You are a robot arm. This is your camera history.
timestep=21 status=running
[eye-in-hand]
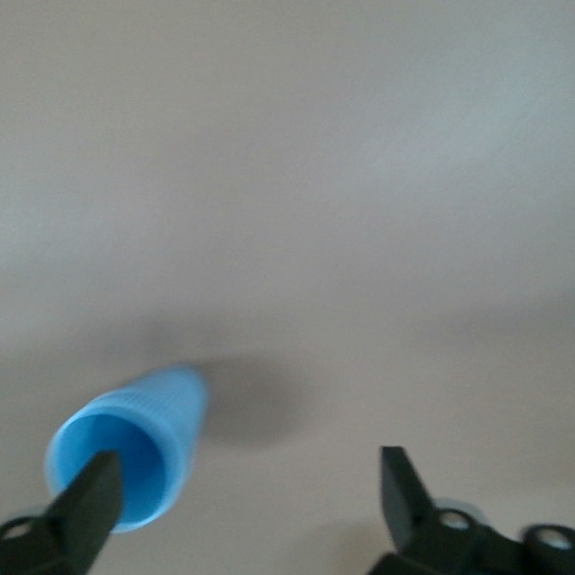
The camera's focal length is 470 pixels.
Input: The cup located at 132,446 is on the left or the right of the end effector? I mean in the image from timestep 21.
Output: left
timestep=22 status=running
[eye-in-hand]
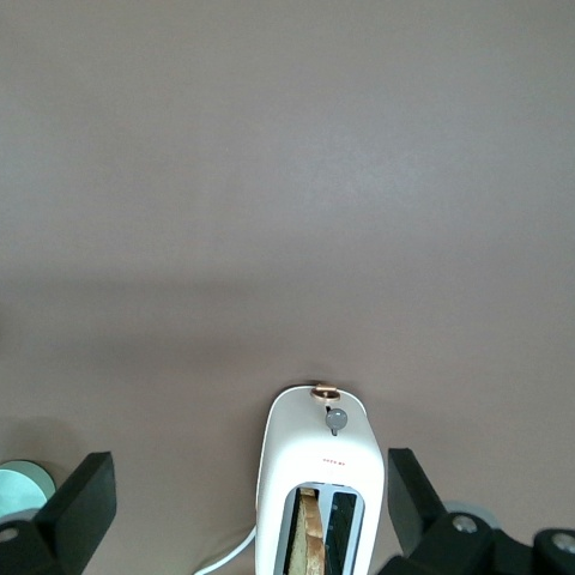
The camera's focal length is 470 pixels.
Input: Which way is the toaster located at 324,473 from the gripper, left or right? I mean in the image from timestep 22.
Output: right
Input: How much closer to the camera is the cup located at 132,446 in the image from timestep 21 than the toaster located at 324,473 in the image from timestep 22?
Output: 0.177m
